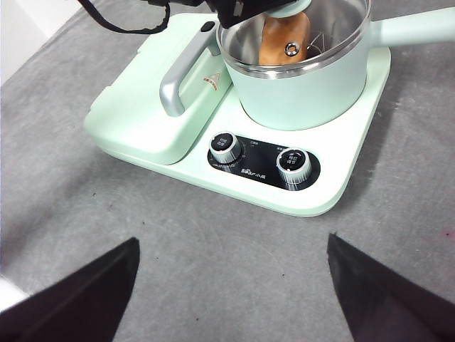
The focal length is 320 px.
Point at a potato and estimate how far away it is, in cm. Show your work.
Location: (284, 37)
Edges: (261, 36), (307, 40)
Span in the image = sqrt((307 - 261)^2 + (40 - 36)^2) = 46 px
True span ≈ 4.8 cm
Depth = focal length * true span / span in the image = 320 * 4.8 / 46 = 33.4 cm
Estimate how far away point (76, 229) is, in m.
0.458
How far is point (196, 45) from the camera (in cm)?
39.3
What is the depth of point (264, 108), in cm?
35.3
